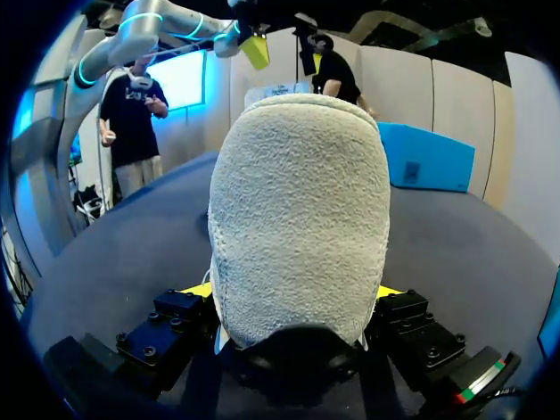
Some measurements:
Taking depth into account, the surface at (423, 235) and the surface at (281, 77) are 1714 millimeters apart.
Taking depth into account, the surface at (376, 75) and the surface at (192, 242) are 2114 millimeters apart.
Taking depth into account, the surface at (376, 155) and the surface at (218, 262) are 70 millimeters apart.
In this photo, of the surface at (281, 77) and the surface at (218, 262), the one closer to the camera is the surface at (218, 262).
